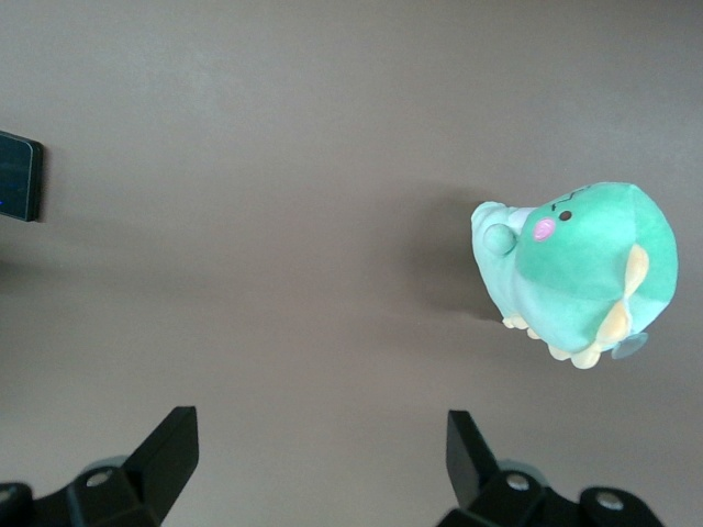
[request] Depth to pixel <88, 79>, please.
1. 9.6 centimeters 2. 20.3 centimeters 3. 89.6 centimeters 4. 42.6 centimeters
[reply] 4
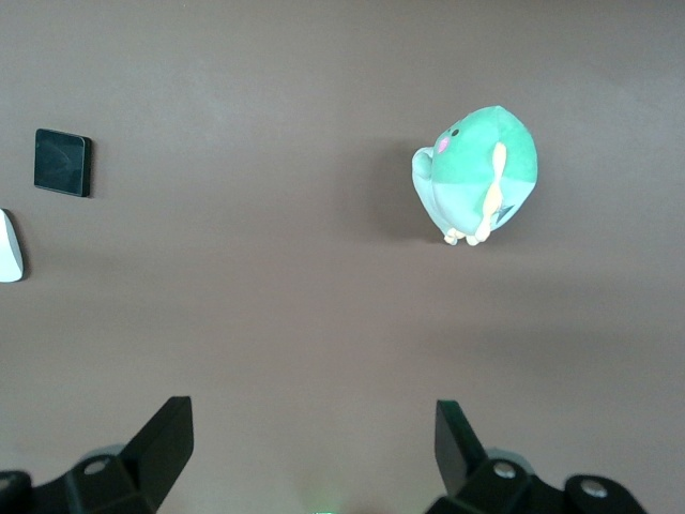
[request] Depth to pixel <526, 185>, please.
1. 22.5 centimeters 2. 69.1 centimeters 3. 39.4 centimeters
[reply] 3
